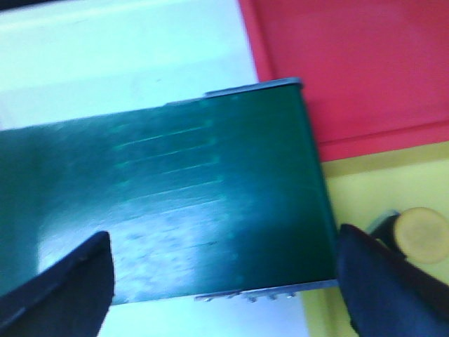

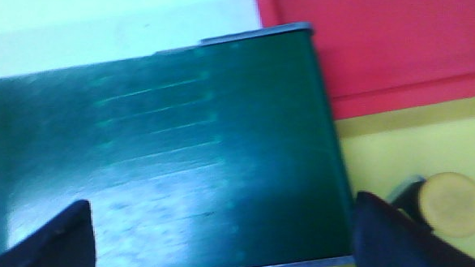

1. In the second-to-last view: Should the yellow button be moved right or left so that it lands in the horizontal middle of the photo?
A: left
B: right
A
